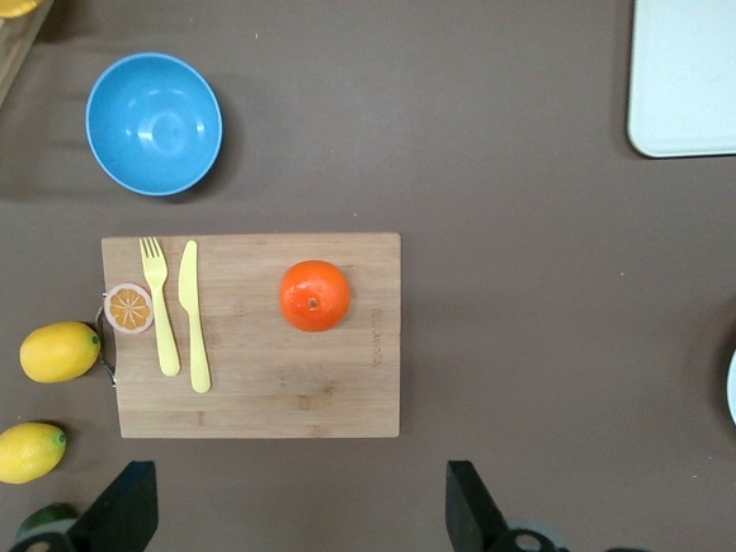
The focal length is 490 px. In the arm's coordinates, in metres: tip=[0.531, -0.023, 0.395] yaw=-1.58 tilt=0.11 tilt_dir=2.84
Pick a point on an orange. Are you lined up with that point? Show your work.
Orange: at (314, 289)
Going straight down, the gripper lands at: (334, 281)
Offset right in the picture ≈ -0.020 m
Offset up in the picture ≈ -0.007 m
Picture right, in the arm's axes = (cos(yaw), sin(yaw)) = (cos(-1.58), sin(-1.58)) = (-0.009, -1.000)
Picture up, in the arm's axes = (-sin(yaw), cos(yaw)) = (1.000, -0.009)
Move = offset right × picture right + offset up × picture up = -0.020 × (-0.009, -1.000) + (-0.007) × (1.000, -0.009) = (-0.007, 0.020) m
Target = tip + move = (0.531, -0.023) + (-0.007, 0.020) = (0.524, -0.003) m
Distance to move = √((-0.007)² + 0.020²) = 0.021 m
Lined up (within 0.02 m)? 0.021 ≥ 0.02, so no
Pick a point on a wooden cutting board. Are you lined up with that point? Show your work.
Wooden cutting board: at (286, 381)
Going straight down, the gripper lands at: (334, 281)
Offset right in the picture ≈ -0.059 m
Offset up in the picture ≈ -0.125 m
Picture right, in the arm's axes = (cos(yaw), sin(yaw)) = (cos(-1.58), sin(-1.58)) = (-0.009, -1.000)
Picture up, in the arm's axes = (-sin(yaw), cos(yaw)) = (1.000, -0.009)
Move = offset right × picture right + offset up × picture up = -0.059 × (-0.009, -1.000) + (-0.125) × (1.000, -0.009) = (-0.124, 0.060) m
Target = tip + move = (0.531, -0.023) + (-0.124, 0.060) = (0.407, 0.037) m
Distance to move = √((-0.124)² + 0.060²) = 0.138 m
Lined up (within 0.02 m)? 0.138 ≥ 0.02, so no
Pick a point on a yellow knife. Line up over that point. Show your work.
Yellow knife: at (187, 279)
Going straight down, the gripper lands at: (334, 281)
Offset right in the picture ≈ -0.165 m
Offset up in the picture ≈ -0.005 m
Picture right, in the arm's axes = (cos(yaw), sin(yaw)) = (cos(-1.58), sin(-1.58)) = (-0.009, -1.000)
Picture up, in the arm's axes = (-sin(yaw), cos(yaw)) = (1.000, -0.009)
Move = offset right × picture right + offset up × picture up = -0.165 × (-0.009, -1.000) + (-0.005) × (1.000, -0.009) = (-0.004, 0.165) m
Target = tip + move = (0.531, -0.023) + (-0.004, 0.165) = (0.527, 0.142) m
Distance to move = √((-0.004)² + 0.165²) = 0.165 m
Lined up already (within 0.02 m)? 0.165 ≥ 0.02, so no
